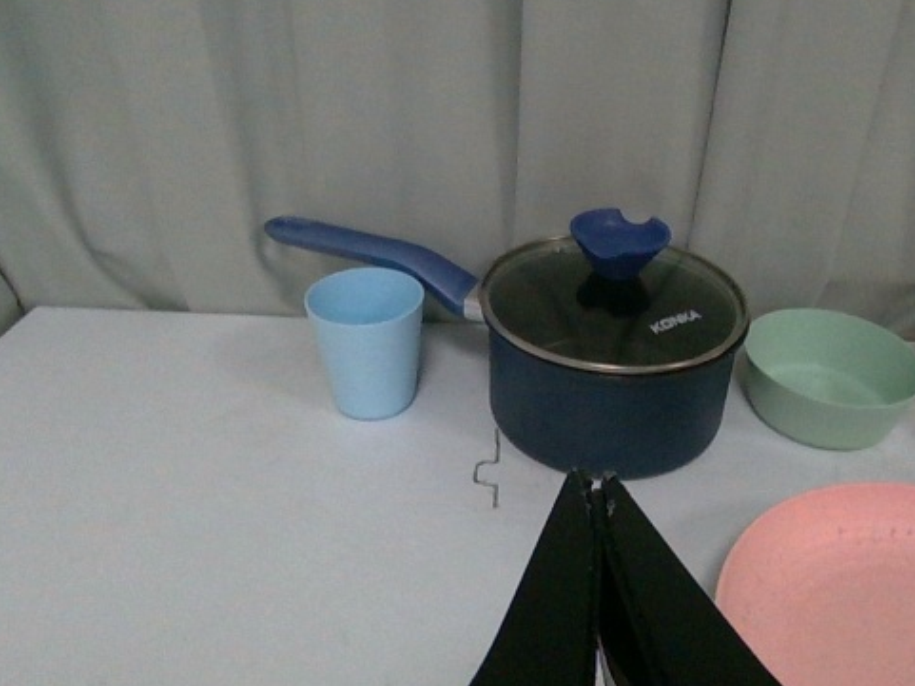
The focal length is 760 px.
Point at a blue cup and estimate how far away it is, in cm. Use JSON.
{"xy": [366, 392], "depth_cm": 50.4}
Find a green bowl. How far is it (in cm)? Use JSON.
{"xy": [832, 381], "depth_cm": 56.6}
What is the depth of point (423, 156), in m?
0.53
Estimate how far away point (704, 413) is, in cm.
46.8
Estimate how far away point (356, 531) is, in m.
0.44
